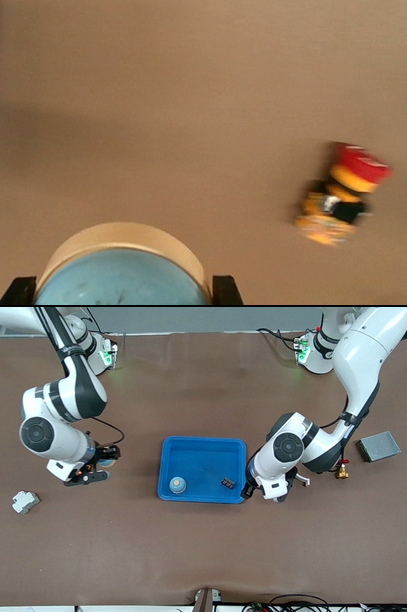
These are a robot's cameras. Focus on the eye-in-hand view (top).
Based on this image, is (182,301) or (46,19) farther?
(46,19)

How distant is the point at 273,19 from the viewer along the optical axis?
318 mm

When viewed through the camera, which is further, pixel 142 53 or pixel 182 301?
pixel 142 53

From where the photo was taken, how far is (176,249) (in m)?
0.142

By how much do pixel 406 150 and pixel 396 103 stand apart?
1.61 inches

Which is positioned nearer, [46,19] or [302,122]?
[46,19]

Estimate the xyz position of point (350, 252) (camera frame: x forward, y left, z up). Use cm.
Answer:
(39.3, -12.7, -8.7)

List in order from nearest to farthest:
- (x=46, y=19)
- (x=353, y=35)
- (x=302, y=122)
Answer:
(x=46, y=19)
(x=353, y=35)
(x=302, y=122)

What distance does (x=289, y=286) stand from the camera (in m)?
0.402

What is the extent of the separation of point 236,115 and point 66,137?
0.137 meters

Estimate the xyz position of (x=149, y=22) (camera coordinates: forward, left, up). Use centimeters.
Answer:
(31.2, 4.0, 9.6)

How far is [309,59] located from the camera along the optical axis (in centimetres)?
33.0

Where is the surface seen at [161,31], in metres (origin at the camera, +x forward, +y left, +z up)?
(0.315, 0.031, 0.090)

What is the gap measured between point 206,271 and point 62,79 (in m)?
0.210

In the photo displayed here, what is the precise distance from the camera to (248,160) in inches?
14.01

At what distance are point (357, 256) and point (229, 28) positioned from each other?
22.9 cm

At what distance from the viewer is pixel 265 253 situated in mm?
388

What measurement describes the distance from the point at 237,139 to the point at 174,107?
0.058 m

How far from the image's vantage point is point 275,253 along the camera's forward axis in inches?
15.31

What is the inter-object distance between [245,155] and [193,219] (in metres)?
0.071

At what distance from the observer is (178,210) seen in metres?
0.368

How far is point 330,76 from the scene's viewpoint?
1.103 ft

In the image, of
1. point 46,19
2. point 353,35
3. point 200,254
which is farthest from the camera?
point 200,254
